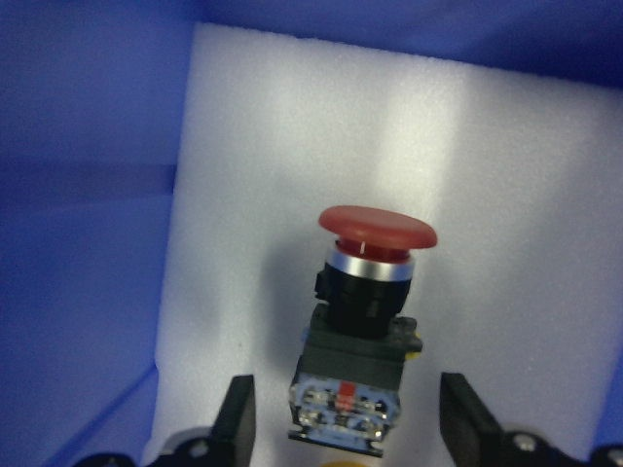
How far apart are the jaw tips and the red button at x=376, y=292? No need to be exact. The gap is 2 inches.
